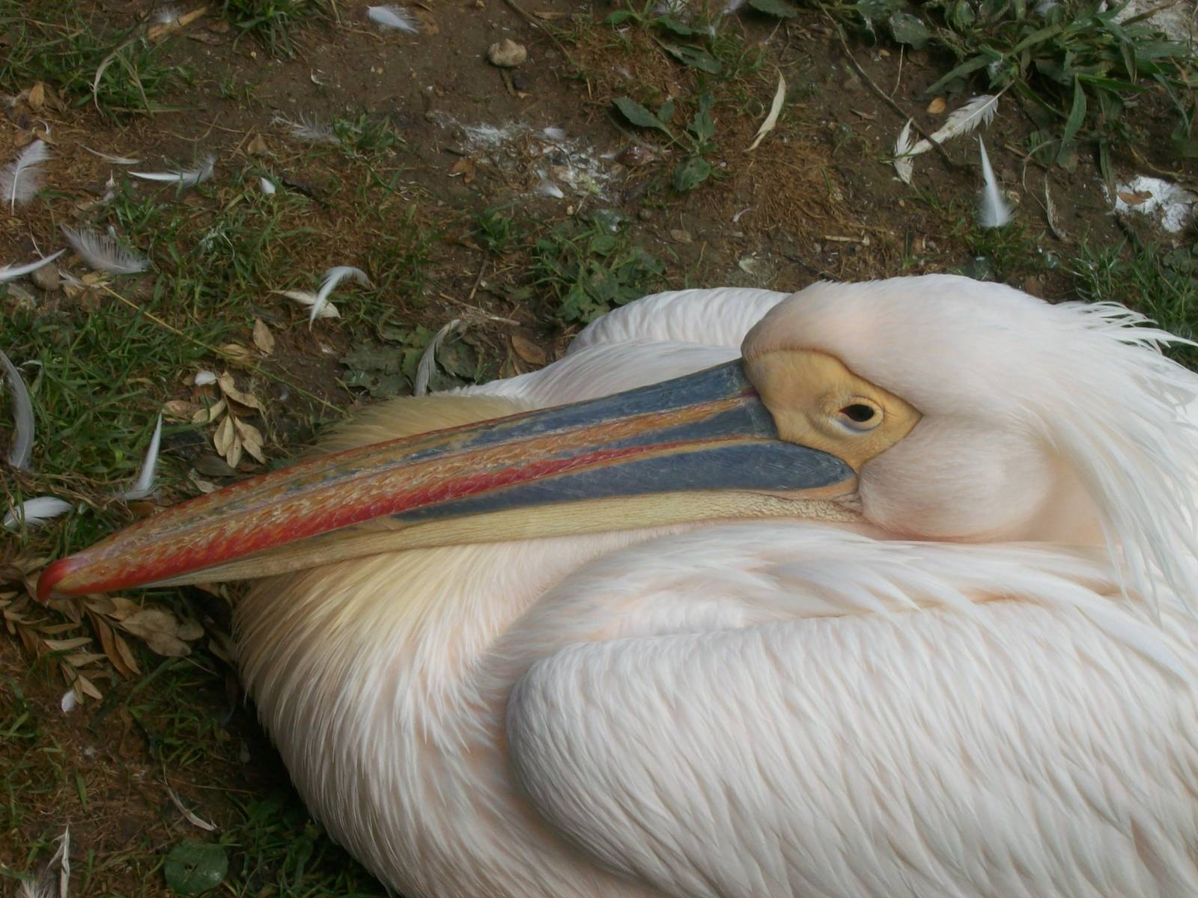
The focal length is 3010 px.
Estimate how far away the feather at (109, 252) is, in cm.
183.2
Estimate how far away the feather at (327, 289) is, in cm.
181.1
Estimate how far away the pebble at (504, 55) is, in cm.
189.7
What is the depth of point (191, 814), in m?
1.621
